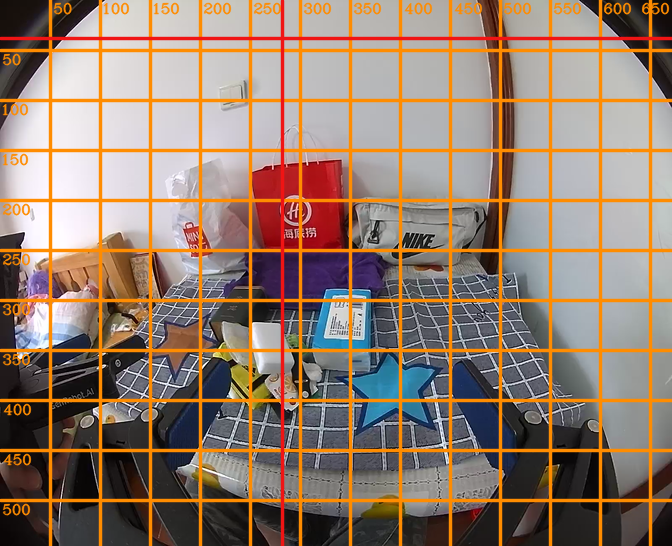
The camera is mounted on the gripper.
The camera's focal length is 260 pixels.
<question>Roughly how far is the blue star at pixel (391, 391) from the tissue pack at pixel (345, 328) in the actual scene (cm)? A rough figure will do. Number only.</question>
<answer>13</answer>
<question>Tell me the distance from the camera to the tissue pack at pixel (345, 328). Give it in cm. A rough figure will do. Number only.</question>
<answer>42</answer>
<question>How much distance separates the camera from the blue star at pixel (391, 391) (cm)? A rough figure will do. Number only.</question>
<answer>37</answer>
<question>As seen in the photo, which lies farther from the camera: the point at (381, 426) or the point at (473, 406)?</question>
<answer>point at (381, 426)</answer>
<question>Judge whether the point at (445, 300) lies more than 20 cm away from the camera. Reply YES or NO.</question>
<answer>YES</answer>
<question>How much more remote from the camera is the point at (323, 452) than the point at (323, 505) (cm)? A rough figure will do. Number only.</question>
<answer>6</answer>
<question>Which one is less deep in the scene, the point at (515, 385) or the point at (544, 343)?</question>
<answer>point at (515, 385)</answer>
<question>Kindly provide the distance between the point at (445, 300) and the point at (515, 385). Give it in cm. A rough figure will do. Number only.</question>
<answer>26</answer>
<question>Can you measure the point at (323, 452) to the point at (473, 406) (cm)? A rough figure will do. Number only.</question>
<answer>28</answer>
